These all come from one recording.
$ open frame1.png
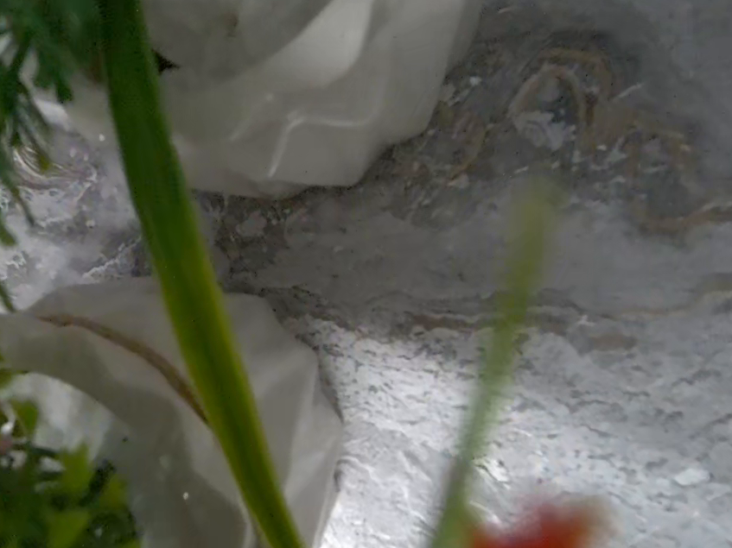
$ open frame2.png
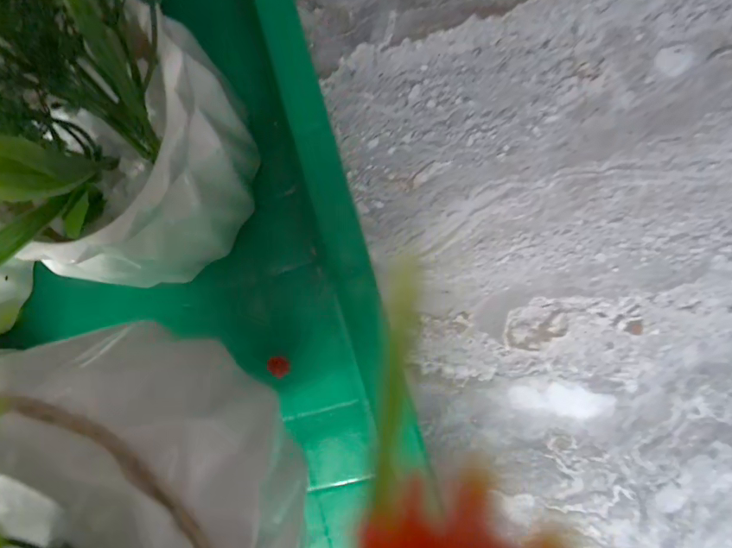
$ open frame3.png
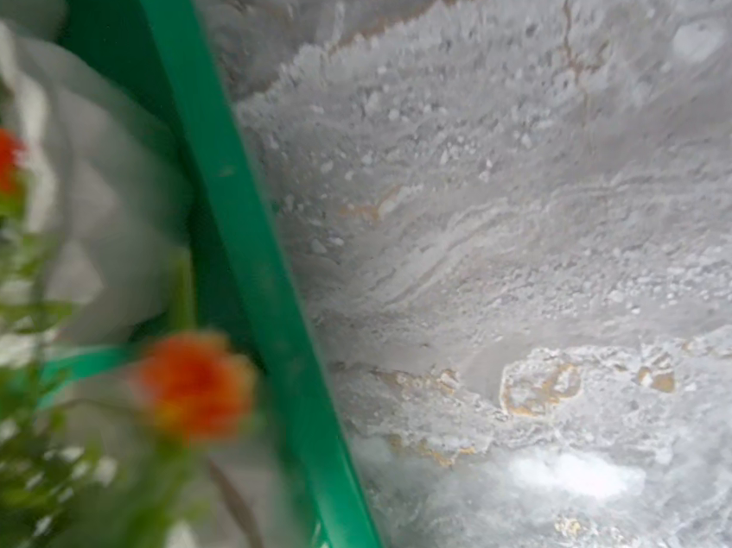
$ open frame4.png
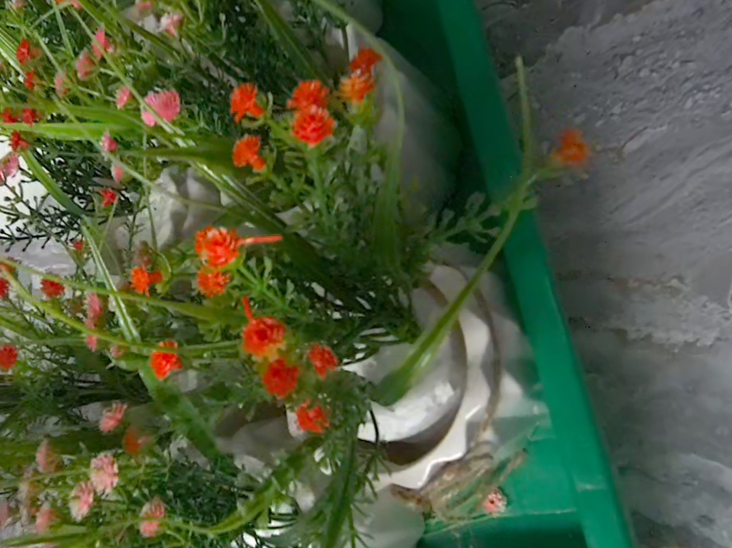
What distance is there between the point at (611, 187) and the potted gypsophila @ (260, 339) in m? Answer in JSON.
{"answer_m": 0.180}

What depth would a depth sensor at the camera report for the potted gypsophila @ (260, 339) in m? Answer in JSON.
{"answer_m": 0.137}

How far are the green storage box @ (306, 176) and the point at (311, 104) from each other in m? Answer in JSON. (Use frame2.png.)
{"answer_m": 0.020}

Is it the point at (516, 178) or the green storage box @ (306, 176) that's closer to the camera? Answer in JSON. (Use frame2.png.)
{"answer": "green storage box @ (306, 176)"}

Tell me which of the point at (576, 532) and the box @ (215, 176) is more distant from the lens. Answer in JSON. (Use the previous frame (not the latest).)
{"answer": "point at (576, 532)"}

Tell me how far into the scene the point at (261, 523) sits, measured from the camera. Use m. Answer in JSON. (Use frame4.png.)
{"answer_m": 0.161}

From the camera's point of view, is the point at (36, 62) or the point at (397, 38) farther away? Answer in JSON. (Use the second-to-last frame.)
{"answer": "point at (397, 38)"}

